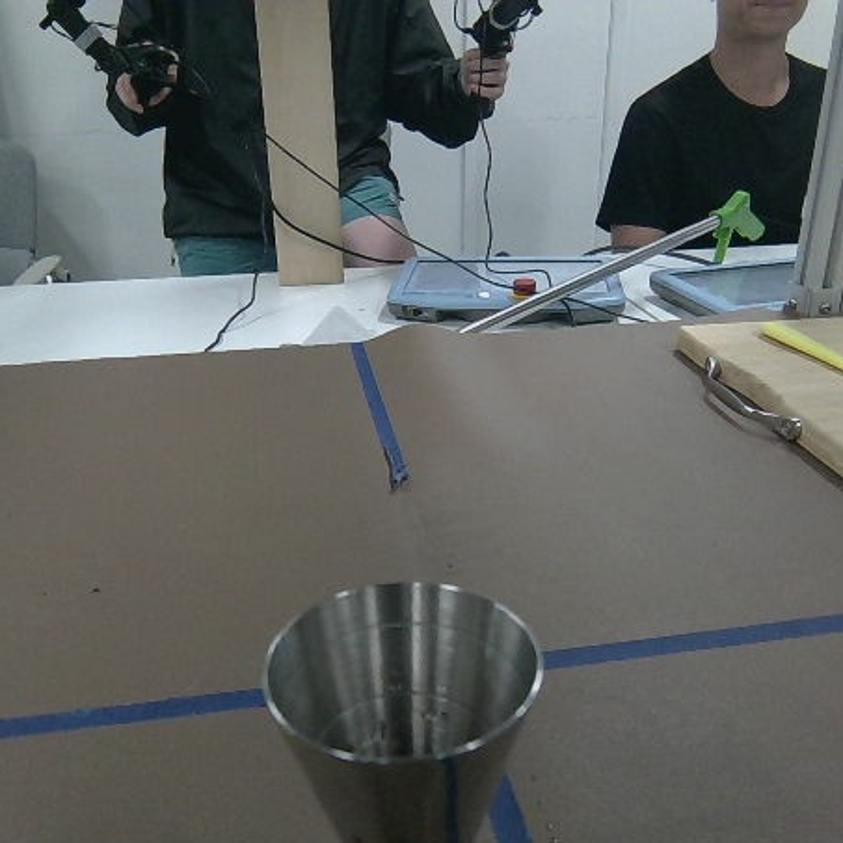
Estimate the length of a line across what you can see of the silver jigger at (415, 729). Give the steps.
Actual size ≈ 4.3 cm
Edges: (312, 785), (543, 660)
Apparent size = √((543 − 312)² + (785 − 660)²) = 263 px
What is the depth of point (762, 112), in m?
1.490
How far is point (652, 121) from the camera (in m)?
1.494
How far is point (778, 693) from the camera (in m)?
0.310
